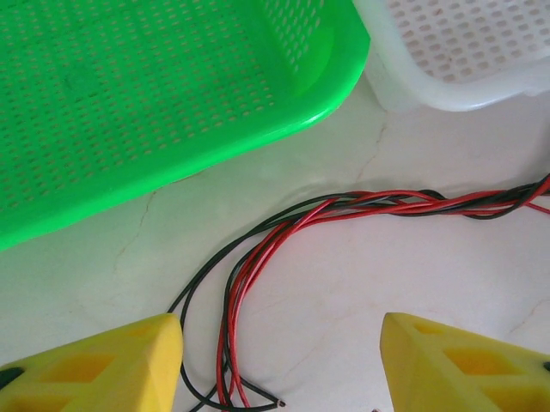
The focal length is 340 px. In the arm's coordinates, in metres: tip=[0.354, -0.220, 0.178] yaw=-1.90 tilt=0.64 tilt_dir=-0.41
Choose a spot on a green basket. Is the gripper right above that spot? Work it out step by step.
Green basket: at (129, 94)
Where the gripper would land: (269, 293)
Error right in the image ≈ -0.109 m
Error up in the image ≈ 0.155 m
Image right, in the arm's axes = (cos(yaw), sin(yaw)) = (cos(-1.90), sin(-1.90)) = (-0.323, -0.946)
Image up, in the arm's axes = (-sin(yaw), cos(yaw)) = (0.946, -0.323)
Move = error right × image right + error up × image up = -0.109 × (-0.323, -0.946) + 0.155 × (0.946, -0.323) = (0.182, 0.053) m
Target = tip + move = (0.354, -0.220) + (0.182, 0.053) = (0.536, -0.167) m
Length of the move = √(0.182² + 0.053²) = 0.190 m
Lined up (within 0.02 m)? 0.190 ≥ 0.02, so no
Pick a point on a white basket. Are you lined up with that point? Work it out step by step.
White basket: at (445, 55)
Where the gripper would land: (269, 293)
Error right in the image ≈ 0.148 m
Error up in the image ≈ 0.189 m
Image right, in the arm's axes = (cos(yaw), sin(yaw)) = (cos(-1.90), sin(-1.90)) = (-0.323, -0.946)
Image up, in the arm's axes = (-sin(yaw), cos(yaw)) = (0.946, -0.323)
Move = error right × image right + error up × image up = 0.148 × (-0.323, -0.946) + 0.189 × (0.946, -0.323) = (0.131, -0.201) m
Target = tip + move = (0.354, -0.220) + (0.131, -0.201) = (0.485, -0.421) m
Length of the move = √(0.131² + (-0.201)²) = 0.240 m
Lined up (within 0.02 m)? 0.240 ≥ 0.02, so no
